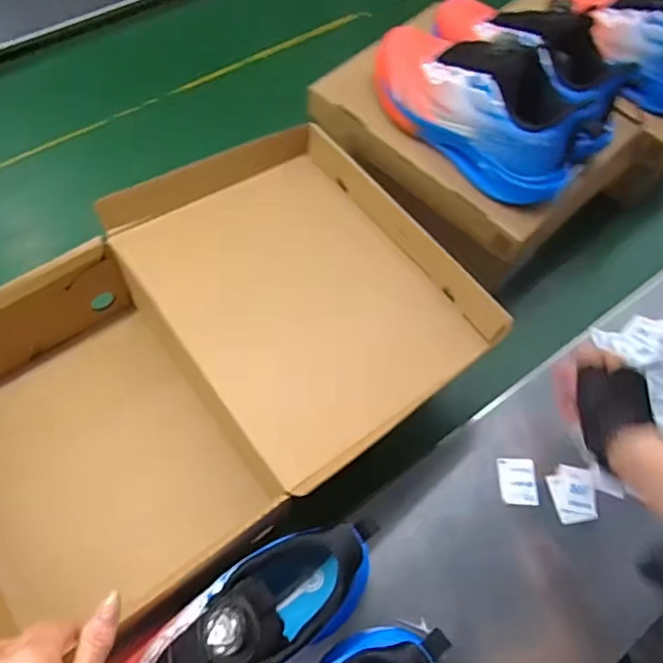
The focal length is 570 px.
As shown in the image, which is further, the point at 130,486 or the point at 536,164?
the point at 130,486

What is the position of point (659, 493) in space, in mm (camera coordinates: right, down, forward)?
(242, 120, 422)

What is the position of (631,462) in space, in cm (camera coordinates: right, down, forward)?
(23.0, 10.1, 43.8)

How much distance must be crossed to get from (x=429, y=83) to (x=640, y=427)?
40.6 cm

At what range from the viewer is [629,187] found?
75.4 cm

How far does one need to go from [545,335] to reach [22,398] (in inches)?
23.74

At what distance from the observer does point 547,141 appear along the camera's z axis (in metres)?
0.548

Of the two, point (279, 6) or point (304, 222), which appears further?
point (279, 6)

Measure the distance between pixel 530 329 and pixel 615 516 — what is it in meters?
0.222

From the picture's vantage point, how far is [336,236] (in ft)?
2.099

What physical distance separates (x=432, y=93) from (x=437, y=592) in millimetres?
500

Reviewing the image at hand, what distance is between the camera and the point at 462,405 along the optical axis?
62.5cm

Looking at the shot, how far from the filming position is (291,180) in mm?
642

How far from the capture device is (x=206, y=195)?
0.622 m

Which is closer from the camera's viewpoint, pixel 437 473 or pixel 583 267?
pixel 437 473

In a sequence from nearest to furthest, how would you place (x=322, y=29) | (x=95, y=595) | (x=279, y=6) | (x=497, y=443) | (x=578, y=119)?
1. (x=578, y=119)
2. (x=497, y=443)
3. (x=95, y=595)
4. (x=322, y=29)
5. (x=279, y=6)

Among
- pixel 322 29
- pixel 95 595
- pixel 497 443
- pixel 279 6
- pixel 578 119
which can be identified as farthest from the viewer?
pixel 279 6

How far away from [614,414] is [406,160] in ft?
1.141

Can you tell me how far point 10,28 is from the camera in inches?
40.02

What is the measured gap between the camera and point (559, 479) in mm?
564

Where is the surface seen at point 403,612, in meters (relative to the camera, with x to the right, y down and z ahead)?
(0.065, 0.255, 0.518)

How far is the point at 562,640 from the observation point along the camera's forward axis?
664 millimetres
